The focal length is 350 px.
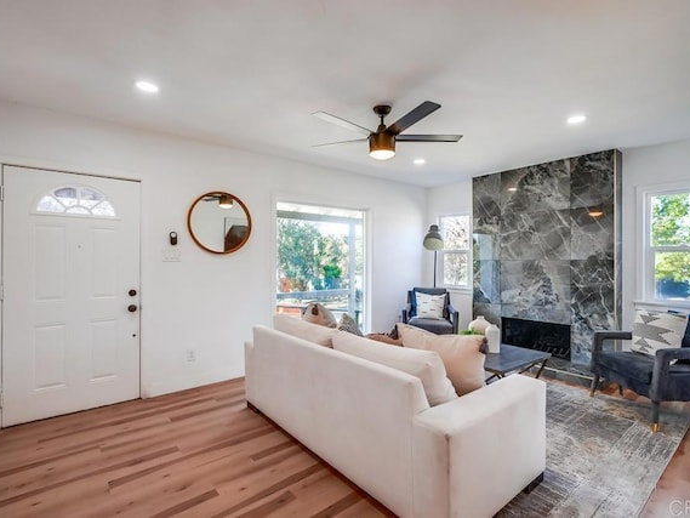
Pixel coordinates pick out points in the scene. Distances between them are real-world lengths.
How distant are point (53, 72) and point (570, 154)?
16.0 ft

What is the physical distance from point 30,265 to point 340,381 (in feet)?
9.00

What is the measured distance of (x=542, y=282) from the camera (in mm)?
4459

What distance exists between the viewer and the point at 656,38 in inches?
74.6

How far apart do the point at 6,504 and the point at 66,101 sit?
272cm

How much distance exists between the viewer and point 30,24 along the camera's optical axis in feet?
6.28

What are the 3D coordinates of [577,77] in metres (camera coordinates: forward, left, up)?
(2.32, -1.57, 1.22)

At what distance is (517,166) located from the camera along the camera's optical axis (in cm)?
465

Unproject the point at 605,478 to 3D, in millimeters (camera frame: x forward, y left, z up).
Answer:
(2092, -1586, -1334)

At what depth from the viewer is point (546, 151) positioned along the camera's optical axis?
3.94 m

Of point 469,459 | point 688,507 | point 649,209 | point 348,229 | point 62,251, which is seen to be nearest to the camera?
point 469,459

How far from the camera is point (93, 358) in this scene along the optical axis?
320 centimetres

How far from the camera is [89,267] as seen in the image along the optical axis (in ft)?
10.4

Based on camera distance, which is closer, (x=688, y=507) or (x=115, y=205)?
(x=688, y=507)

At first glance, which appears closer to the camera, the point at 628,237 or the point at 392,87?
the point at 392,87

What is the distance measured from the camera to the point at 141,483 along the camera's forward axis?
2.14 metres

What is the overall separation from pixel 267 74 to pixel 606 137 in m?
3.35

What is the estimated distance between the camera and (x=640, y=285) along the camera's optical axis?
3829mm

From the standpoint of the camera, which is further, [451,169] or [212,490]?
[451,169]

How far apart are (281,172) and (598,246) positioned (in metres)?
3.79

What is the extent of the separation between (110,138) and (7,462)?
2571 millimetres

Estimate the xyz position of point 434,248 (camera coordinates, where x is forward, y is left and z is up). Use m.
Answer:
(5.16, -1.33, 0.16)

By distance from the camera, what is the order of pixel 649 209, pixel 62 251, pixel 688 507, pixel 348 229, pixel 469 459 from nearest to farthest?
pixel 469 459
pixel 688 507
pixel 62 251
pixel 649 209
pixel 348 229
